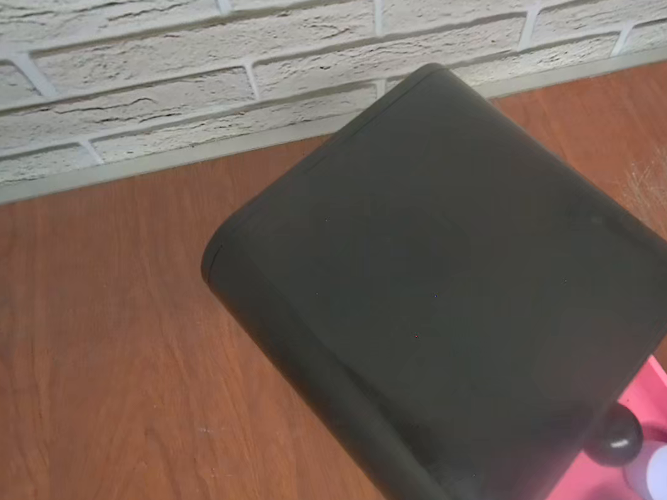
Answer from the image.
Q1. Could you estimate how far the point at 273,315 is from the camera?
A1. Approximately 8.5 in

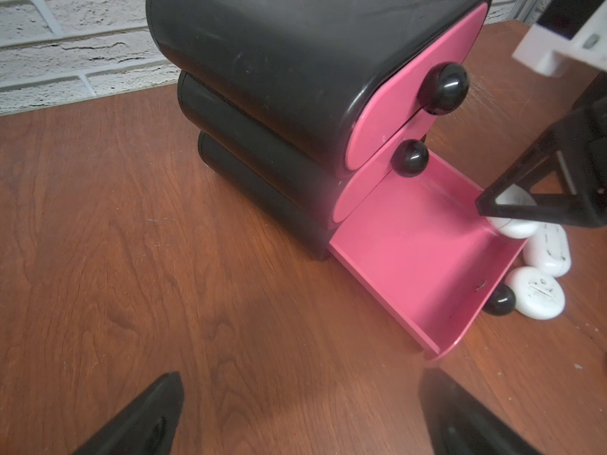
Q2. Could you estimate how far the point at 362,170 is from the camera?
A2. Approximately 7.4 in

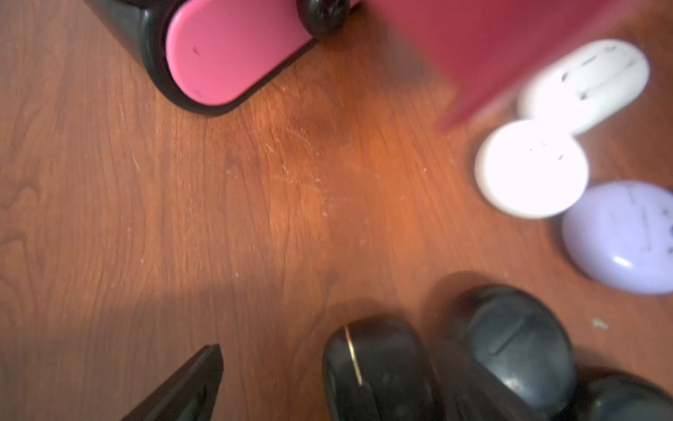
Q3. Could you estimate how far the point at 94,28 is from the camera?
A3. Approximately 7.7 in

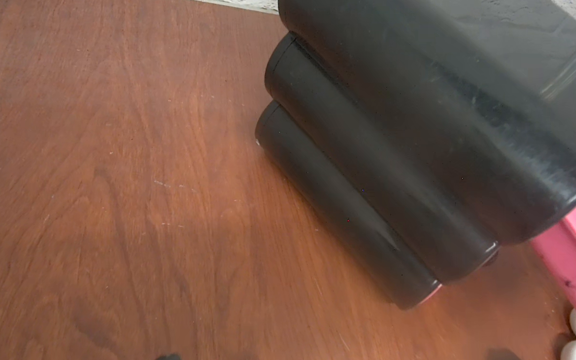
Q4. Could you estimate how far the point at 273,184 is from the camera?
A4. Approximately 12.1 in

